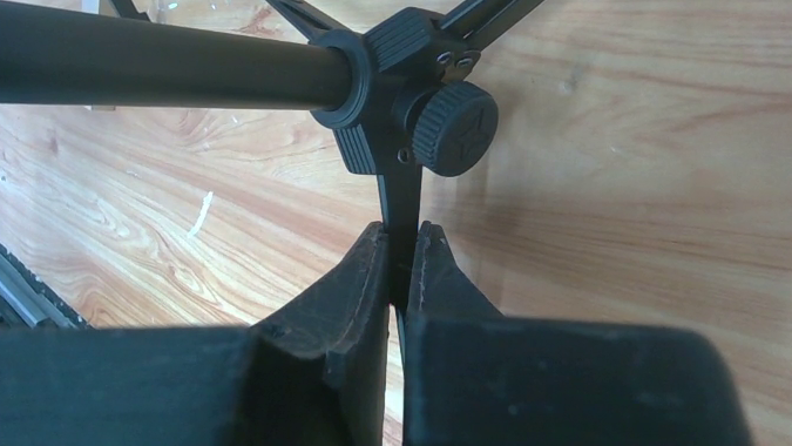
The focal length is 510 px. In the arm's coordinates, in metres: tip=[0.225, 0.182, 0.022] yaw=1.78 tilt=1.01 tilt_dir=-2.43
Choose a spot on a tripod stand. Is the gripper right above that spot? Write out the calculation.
Tripod stand: at (380, 83)
Where the gripper would land: (428, 230)
Gap right in the picture ≈ 0.019 m (measured in the arm's xy plane; from this camera angle, the point appears left of the landing spot)
Gap up in the picture ≈ 0.040 m
Picture right, in the arm's axes = (cos(yaw), sin(yaw)) = (cos(1.78), sin(1.78)) = (-0.208, 0.978)
Picture up, in the arm's axes = (-sin(yaw), cos(yaw)) = (-0.978, -0.208)
Move = gap right × picture right + gap up × picture up = 0.019 × (-0.208, 0.978) + 0.040 × (-0.978, -0.208) = (-0.043, 0.010) m
New position = tip + move = (0.225, 0.182) + (-0.043, 0.010) = (0.182, 0.192) m
Length of the move = √((-0.043)² + 0.010²) = 0.044 m
Lined up (within 0.02 m)? 0.044 ≥ 0.02, so no
